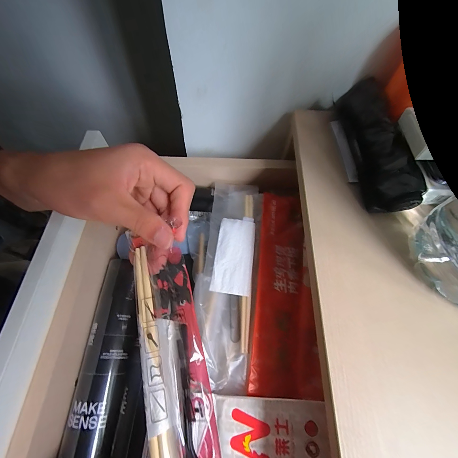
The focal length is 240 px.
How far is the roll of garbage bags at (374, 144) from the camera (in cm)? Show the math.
Edges: (358, 81), (401, 211)
Real span ≈ 14.1 cm
Span in the image = √((401 - 358)² + (211 - 81)²) = 137 px
Depth = focal length × real span / span in the image = 240 × 14.1 / 137 = 24.7 cm
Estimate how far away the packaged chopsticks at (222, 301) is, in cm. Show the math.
Edges: (233, 184), (215, 393)
Real span ≈ 24.5 cm
Span in the image = √((233 - 215)² + (393 - 184)²) = 210 px
Depth = focal length × real span / span in the image = 240 × 24.5 / 210 = 28.0 cm
